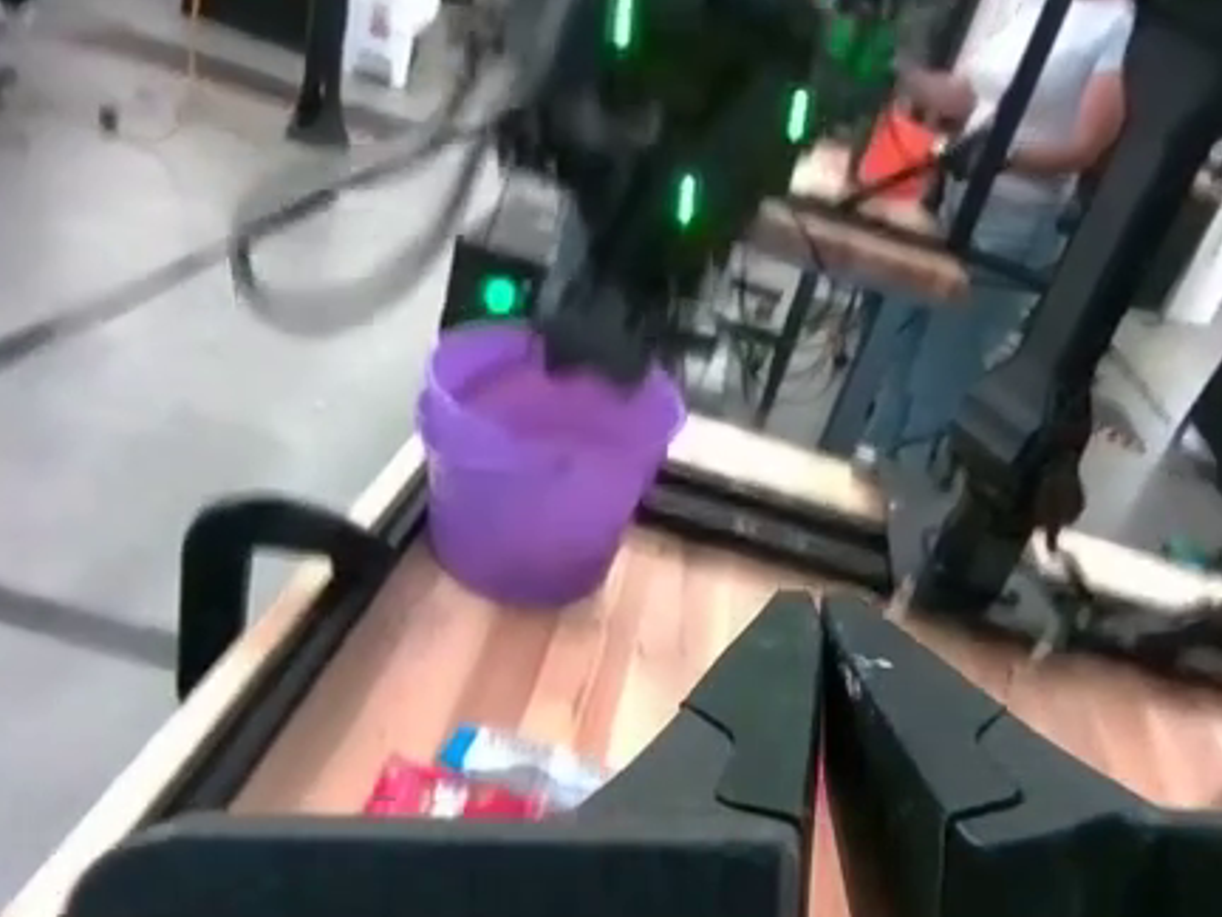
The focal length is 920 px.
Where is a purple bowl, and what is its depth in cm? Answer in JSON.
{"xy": [538, 459], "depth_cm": 45.7}
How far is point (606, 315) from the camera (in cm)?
37.6
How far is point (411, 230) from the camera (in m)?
3.449
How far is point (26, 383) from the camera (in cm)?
196.6
